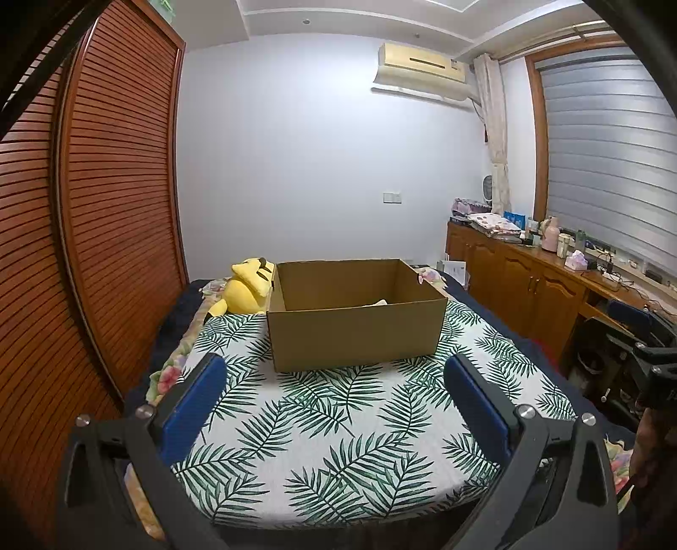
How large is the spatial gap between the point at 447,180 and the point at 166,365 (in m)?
2.483

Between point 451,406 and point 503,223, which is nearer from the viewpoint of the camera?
point 451,406

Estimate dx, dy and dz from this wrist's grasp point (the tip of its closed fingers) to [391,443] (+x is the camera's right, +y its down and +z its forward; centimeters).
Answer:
(7.3, 18.1, 16.1)

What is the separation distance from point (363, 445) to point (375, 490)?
0.231 ft

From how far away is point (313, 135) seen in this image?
1.873 meters

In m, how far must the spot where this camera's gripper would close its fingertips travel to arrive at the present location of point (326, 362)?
0.318

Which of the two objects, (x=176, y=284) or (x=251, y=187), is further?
(x=251, y=187)

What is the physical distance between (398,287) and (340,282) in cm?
14.4

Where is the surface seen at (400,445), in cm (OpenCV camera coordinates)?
(8.4, 21.8, 28.6)

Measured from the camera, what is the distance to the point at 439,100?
6.081 feet

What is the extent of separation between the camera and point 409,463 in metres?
0.257

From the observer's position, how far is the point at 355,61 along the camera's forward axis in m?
1.642

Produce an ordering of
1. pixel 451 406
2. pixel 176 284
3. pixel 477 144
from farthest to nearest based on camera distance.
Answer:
pixel 477 144 → pixel 176 284 → pixel 451 406

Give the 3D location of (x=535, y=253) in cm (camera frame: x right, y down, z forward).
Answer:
(129.9, -18.0, 132.7)

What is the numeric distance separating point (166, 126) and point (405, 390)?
134.3 cm

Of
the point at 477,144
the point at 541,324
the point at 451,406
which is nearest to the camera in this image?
the point at 451,406

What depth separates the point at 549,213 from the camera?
1.496 metres

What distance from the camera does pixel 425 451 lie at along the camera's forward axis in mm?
272

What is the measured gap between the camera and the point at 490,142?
1.753 m

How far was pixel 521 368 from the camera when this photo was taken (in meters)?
0.400

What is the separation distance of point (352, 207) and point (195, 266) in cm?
150.8

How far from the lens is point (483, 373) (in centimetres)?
40.7

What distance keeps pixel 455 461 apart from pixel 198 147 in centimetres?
240.4

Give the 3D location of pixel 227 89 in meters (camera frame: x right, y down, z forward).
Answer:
(-0.913, -1.603, 1.590)

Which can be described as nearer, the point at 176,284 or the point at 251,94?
the point at 176,284

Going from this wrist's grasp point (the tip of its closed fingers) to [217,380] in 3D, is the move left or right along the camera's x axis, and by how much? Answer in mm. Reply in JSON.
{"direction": "left", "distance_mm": 52}

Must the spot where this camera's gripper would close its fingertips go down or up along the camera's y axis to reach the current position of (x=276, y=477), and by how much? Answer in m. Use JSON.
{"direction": "down", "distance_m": 0.200}
